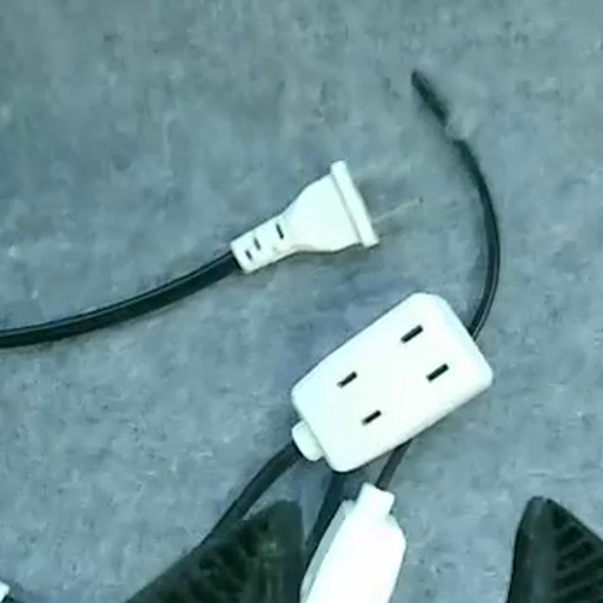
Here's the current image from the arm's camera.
From this vantage point, how far off is the white outlet block seen at (393, 384)?
a. 44 centimeters
b. 97 centimeters
c. 20 centimeters

c

Do you know how wide the white outlet block seen at (393, 384) is? No need to be exact.

3 centimeters

length the white outlet block seen at (393, 384) please
a. 3 centimeters
b. 5 centimeters

b

